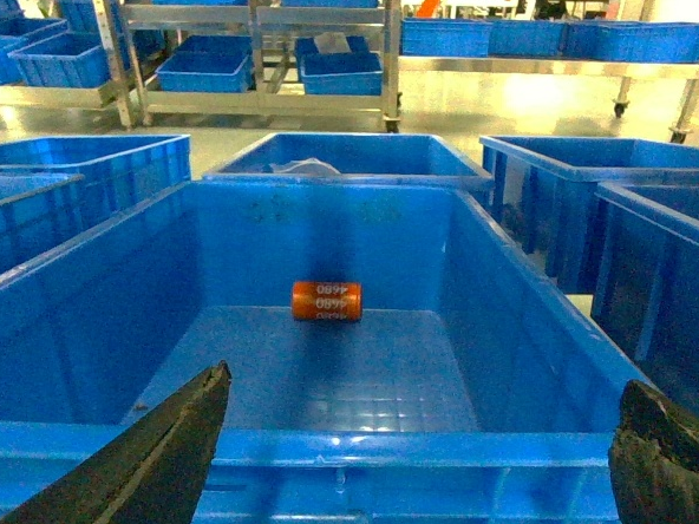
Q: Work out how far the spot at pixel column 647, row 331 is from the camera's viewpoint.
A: 0.457 m.
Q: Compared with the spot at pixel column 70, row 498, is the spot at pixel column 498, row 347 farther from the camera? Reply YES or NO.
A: YES.
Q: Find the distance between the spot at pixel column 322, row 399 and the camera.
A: 0.435 m.
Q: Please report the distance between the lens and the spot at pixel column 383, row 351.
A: 0.506 m.
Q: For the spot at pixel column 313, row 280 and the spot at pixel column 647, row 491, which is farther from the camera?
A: The spot at pixel column 313, row 280.
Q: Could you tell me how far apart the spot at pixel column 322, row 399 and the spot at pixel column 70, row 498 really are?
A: 0.381 m.
